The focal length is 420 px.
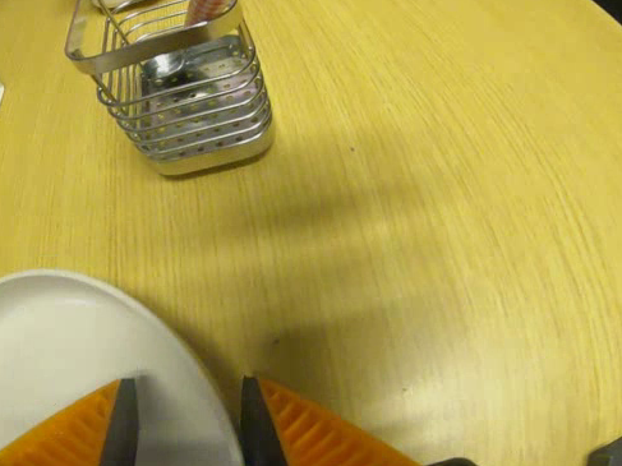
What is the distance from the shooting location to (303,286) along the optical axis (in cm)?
17.7

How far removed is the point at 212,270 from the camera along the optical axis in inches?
7.23

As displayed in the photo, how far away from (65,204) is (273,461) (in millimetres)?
195

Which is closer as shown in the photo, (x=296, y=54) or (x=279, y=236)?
(x=279, y=236)

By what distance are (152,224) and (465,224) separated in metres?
0.15

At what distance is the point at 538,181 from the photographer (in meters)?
0.19

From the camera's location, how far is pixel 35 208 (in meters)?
0.21

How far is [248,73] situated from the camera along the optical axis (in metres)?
0.16

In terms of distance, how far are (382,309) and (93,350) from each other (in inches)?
5.00

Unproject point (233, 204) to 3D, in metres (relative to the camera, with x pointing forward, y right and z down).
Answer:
(0.198, -0.037, -0.015)

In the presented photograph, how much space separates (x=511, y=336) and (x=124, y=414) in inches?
6.01

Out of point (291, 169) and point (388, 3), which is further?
point (388, 3)

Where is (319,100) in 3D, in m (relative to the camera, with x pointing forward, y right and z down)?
(0.222, 0.008, -0.083)

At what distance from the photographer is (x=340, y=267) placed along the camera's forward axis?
0.18 metres

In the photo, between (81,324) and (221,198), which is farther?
(221,198)

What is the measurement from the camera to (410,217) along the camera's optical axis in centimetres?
18.7

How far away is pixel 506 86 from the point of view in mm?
218

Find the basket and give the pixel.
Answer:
(178, 83)
